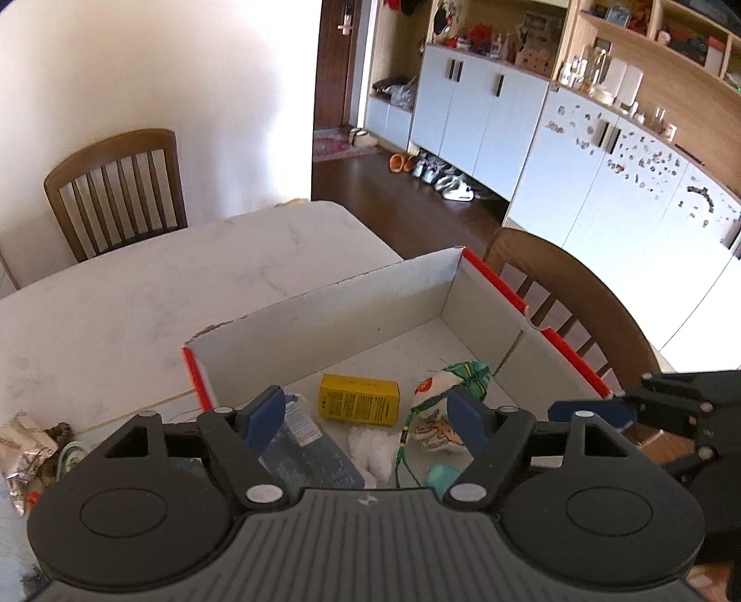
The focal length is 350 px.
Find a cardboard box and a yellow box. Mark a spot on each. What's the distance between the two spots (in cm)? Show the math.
Cardboard box: pixel (405, 320), depth ≈ 37.9 cm
Yellow box: pixel (346, 398), depth ≈ 29.2 cm
Difference in the image plane ≈ 8.7 cm
Depth difference = 37.9 − 29.2 = 8.7 cm
Distance = √(difference in the image plane² + depth difference²) = √(8.7² + 8.7²) = 12.3 cm
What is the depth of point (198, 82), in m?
0.817
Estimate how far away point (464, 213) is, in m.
2.131
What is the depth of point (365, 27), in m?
2.125
